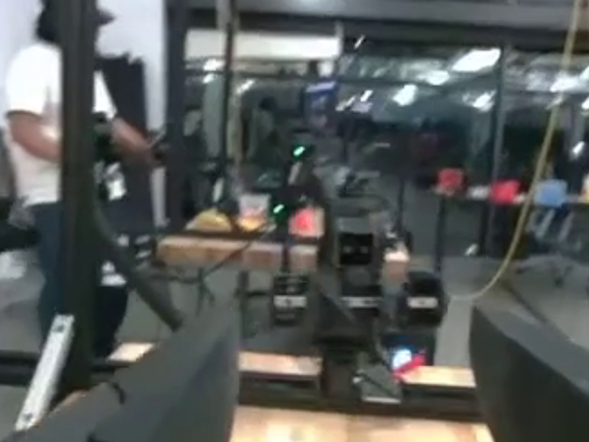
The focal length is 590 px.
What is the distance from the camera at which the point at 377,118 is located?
15.720ft

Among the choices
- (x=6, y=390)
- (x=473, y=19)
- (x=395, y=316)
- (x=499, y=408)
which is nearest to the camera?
(x=499, y=408)

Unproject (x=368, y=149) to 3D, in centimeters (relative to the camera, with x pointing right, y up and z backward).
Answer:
(61.1, 58.4, -483.4)

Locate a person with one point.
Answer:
(37, 86)

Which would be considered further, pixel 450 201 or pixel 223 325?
pixel 450 201

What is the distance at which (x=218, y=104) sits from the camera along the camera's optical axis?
4.663m

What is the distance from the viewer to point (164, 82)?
15.010ft

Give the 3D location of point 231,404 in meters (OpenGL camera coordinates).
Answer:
(-0.010, -0.030, -0.095)

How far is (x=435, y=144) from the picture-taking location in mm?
4761

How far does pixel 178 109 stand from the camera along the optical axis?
463.1 centimetres

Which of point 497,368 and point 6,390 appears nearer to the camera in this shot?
point 497,368

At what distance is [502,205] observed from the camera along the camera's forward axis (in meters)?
4.620

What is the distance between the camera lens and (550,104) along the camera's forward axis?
4590mm

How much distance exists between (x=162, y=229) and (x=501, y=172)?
3407 millimetres

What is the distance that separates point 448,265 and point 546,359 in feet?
16.595

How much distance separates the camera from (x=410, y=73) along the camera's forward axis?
4719 mm

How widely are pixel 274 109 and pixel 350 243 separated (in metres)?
4.306

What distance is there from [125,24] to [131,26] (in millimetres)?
41
